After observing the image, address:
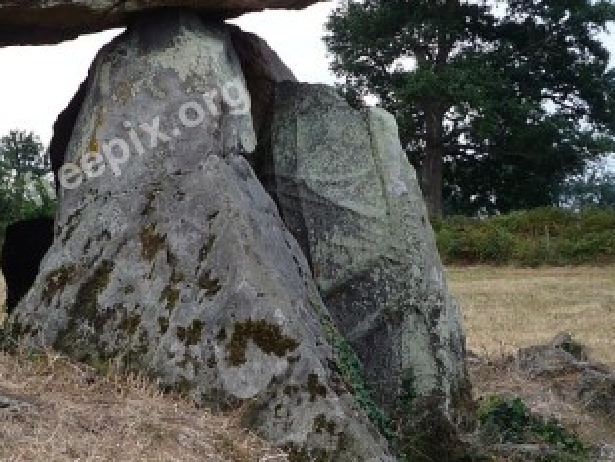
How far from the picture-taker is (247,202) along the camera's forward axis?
7.66 meters

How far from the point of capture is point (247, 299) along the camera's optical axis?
7100 millimetres

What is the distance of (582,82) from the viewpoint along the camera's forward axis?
119 feet

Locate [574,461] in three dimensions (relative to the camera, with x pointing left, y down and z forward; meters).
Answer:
(-1.68, 1.46, 8.45)

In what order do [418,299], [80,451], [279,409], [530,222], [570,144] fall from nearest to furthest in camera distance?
[80,451] < [279,409] < [418,299] < [530,222] < [570,144]

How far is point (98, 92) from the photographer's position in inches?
332

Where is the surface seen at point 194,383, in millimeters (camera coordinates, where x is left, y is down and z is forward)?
(617, 827, 7017)

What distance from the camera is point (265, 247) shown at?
7.45 meters

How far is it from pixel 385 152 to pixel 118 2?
84.5 inches

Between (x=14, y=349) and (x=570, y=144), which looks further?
(x=570, y=144)

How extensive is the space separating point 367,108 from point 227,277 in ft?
8.27

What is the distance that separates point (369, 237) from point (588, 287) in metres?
14.3

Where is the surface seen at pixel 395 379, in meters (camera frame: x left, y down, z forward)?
(-0.55, 0.94, 8.29)

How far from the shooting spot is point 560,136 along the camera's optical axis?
3469 centimetres

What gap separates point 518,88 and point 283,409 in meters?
29.9

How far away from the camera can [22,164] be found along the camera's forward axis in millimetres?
26954

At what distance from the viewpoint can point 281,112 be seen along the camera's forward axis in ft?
29.9

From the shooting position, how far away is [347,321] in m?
8.51

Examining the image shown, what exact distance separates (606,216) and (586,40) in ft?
29.4

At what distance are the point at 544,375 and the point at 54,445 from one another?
6.34 m

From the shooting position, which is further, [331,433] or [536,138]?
[536,138]

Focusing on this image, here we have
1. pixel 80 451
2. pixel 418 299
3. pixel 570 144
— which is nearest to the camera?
pixel 80 451

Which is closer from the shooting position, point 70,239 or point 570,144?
point 70,239
